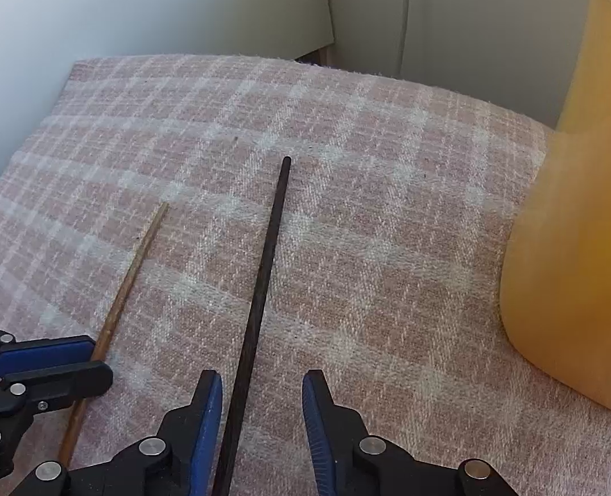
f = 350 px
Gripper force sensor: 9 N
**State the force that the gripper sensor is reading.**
9 N

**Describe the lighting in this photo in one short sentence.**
The lighting is soft and fairly dim, with no harsh shadows.

**Can you tell how far the point at x=482, y=487 is from the camera?**
About 5.9 centimetres

**Depth check: is the point at x=85, y=315 in front of the point at x=195, y=44 from the camera's point of view?**
Yes

**Say the depth of the black chopstick at x=255, y=310.**
About 14.4 centimetres

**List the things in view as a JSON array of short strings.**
["dark thin stick", "brown thin stick", "yellow-orange rounded object", "plaid fabric", "black and blue gripper fingers"]

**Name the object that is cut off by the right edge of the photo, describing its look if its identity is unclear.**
It is a smooth, rounded yellow-orange object, only partly in view.

